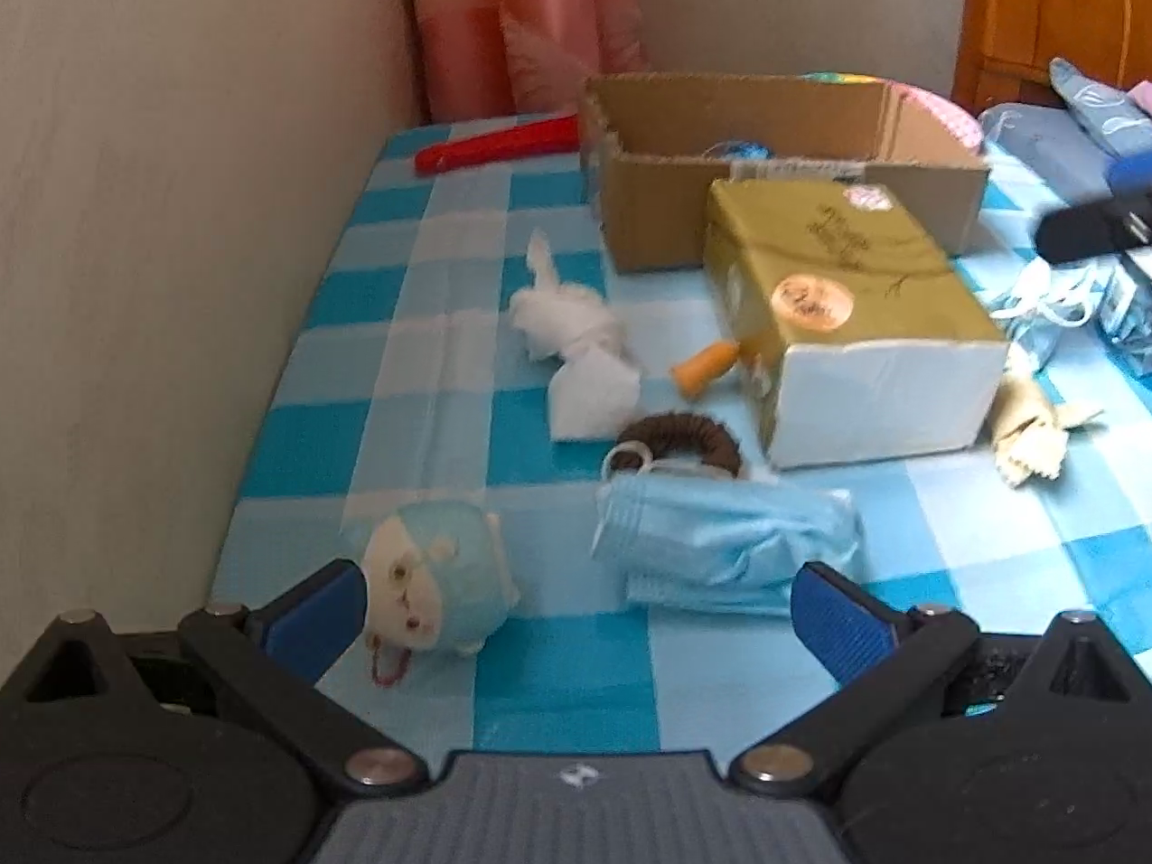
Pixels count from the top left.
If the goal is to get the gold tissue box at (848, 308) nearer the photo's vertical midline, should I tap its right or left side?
Right
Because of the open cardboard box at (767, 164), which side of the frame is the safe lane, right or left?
Left
